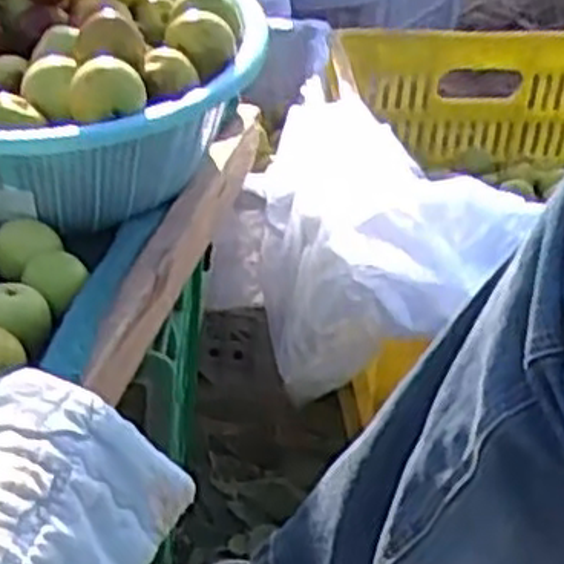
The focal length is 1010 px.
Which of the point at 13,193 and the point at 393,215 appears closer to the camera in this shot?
the point at 13,193

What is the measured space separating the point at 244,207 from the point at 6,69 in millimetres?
354

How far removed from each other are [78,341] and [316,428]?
53.0 cm

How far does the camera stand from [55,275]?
0.502 metres

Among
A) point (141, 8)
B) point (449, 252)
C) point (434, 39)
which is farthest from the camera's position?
point (434, 39)

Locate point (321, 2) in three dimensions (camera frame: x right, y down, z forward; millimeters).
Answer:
(59, -431, 1627)

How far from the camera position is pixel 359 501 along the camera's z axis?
597 mm

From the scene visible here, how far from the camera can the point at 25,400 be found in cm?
40.6

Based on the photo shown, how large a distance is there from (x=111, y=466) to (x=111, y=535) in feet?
0.091

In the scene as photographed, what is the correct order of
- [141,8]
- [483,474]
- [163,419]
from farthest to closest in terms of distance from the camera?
[141,8], [163,419], [483,474]

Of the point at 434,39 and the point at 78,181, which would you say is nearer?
the point at 78,181

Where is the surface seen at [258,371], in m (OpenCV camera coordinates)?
(-0.024, 0.091, 1.031)

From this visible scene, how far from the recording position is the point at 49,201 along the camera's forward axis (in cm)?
53.5

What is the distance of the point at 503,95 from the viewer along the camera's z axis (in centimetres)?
119.0

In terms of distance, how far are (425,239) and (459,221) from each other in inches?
0.98

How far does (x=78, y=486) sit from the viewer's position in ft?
1.270

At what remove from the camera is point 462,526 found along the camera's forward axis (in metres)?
0.523

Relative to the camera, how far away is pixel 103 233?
0.577 meters

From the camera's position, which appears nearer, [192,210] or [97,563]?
[97,563]

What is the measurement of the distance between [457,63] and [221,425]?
1.620 ft

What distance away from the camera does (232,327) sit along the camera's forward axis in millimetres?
1004

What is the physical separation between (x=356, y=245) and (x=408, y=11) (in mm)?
1111

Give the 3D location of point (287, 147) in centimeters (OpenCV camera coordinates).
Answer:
(0.4, -11.9, 92.5)
